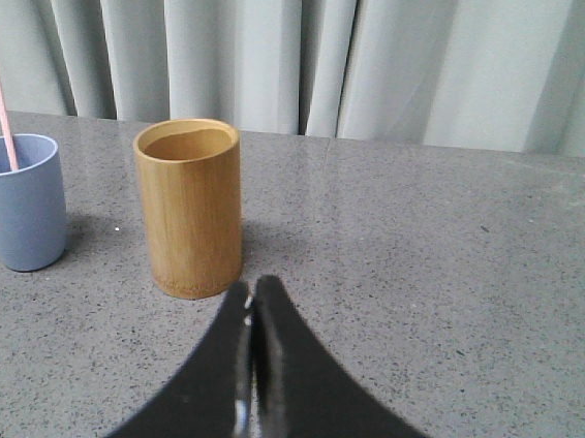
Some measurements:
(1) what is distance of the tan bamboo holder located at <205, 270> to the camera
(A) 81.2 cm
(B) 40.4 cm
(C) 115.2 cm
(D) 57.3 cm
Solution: (B) 40.4 cm
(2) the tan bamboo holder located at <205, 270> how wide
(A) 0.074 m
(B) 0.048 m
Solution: (A) 0.074 m
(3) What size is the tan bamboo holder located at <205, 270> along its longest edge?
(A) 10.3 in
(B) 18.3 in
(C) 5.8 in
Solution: (C) 5.8 in
